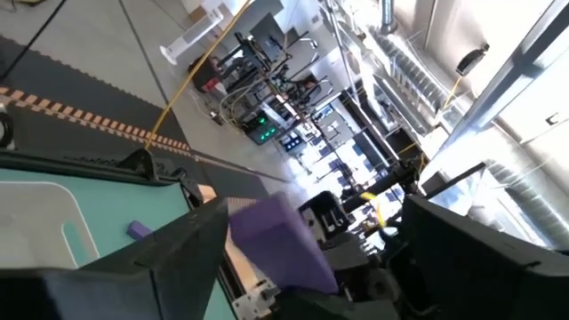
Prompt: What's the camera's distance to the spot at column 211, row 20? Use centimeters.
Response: I'd estimate 359 centimeters.

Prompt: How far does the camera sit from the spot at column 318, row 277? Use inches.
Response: It's about 5 inches away.

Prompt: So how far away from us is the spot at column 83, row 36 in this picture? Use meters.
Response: That's 2.30 meters.

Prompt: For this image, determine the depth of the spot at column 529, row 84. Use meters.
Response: 1.76 meters.

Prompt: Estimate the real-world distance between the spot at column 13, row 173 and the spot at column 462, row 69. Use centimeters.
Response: My estimate is 385 centimeters.

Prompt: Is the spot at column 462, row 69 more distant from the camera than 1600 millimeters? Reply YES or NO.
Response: YES

